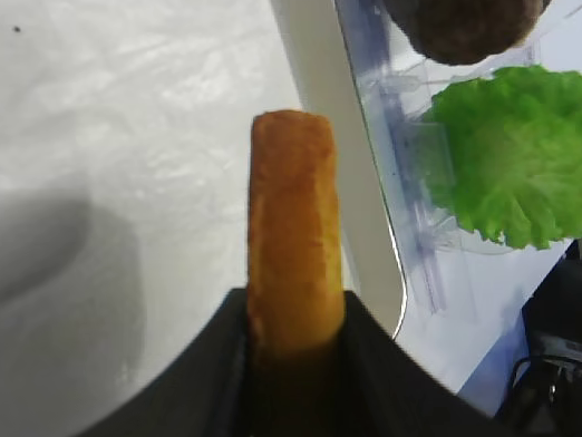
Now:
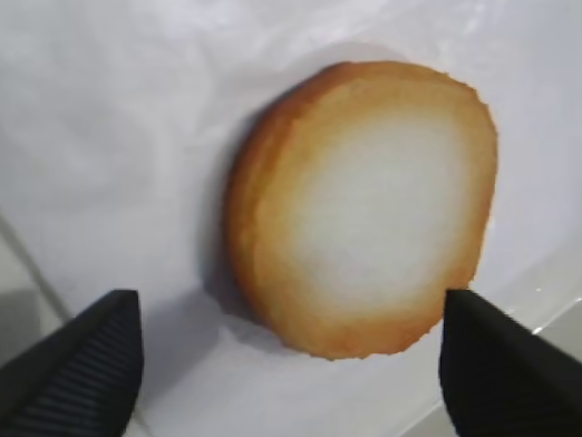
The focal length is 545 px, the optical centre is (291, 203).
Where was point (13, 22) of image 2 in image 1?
out of view
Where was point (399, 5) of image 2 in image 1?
[119, 77]
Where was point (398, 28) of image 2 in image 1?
[122, 96]
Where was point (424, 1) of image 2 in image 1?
[142, 75]
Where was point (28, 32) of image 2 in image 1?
out of view
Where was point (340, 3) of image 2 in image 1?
[60, 76]
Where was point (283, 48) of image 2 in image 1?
[7, 114]
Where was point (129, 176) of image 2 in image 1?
out of view
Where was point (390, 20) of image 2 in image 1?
[113, 90]
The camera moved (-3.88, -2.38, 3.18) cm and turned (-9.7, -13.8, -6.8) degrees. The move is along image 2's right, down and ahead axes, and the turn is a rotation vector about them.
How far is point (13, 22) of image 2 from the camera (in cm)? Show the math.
In image 1: out of view, so can't triangulate
Depth by eye ≈ 11.8 cm
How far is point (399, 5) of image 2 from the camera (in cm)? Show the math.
In image 1: (119, 77)
Lens distortion: small
Without the rotation = (119, 77) rotated by (9.7, 13.8, 6.8) degrees = (272, -30)
Parallax in x = 272 − 399 = -127 px
Pixels from centre = 272 − 291 = -19 px
Depth = (focal length × move right − pixels from centre × move ahead) ÷ parallax = (545 × (-3.88) − (-19) × 3.18) ÷ (-127) = (-2114.6 − (-60.42)) ÷ (-127) = -2054.18 ÷ (-127) = 16.2 cm
